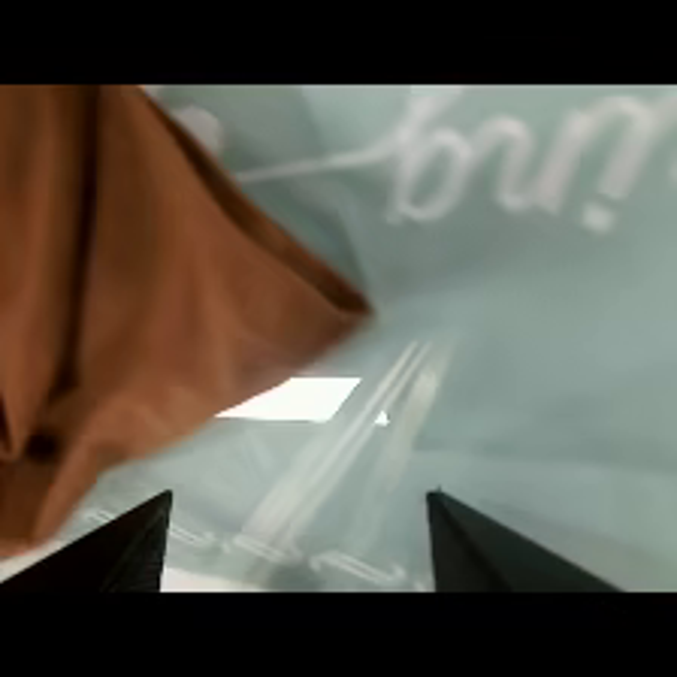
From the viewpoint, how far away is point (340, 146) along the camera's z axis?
6.08 inches

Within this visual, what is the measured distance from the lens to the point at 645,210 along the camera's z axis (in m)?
0.13

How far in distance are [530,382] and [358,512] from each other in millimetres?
79

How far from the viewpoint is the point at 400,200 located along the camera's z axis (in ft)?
0.51

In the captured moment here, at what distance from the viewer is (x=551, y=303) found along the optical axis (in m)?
0.15

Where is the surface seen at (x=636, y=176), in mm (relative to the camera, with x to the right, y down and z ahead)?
(63, -37, 128)

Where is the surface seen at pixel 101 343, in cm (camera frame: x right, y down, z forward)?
(-6.0, -1.0, 21.6)

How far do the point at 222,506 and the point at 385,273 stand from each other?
0.413ft

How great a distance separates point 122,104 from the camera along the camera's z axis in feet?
0.56

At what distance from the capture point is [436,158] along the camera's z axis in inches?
5.71

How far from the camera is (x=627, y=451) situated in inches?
6.34

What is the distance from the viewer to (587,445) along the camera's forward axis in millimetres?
165

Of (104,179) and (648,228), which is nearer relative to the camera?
(648,228)

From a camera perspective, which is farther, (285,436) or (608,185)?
(285,436)

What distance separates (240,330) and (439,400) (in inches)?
2.21

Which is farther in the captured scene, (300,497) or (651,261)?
(300,497)

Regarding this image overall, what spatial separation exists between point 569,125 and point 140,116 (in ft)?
0.32

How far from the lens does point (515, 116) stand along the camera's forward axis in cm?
13.3

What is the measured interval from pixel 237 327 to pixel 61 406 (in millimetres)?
88

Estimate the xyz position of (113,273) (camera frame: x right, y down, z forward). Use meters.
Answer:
(-0.052, -0.030, 0.201)

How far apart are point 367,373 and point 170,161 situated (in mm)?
74
